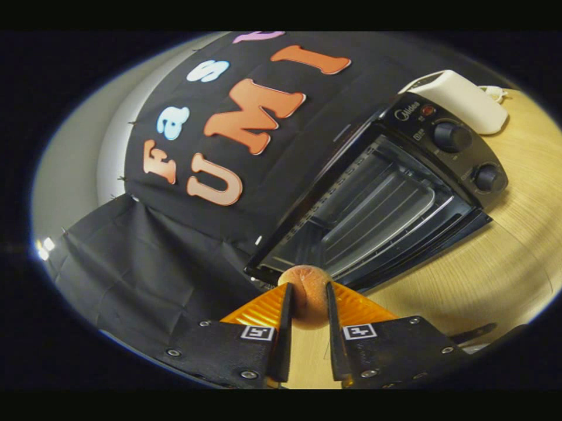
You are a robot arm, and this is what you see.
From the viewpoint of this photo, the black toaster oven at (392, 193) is 0.256 m away.
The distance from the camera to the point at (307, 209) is 0.216 m.
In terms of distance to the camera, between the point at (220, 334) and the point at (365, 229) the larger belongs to the point at (365, 229).
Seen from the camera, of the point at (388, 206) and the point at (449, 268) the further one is the point at (388, 206).
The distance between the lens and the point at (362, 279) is 0.250 m.
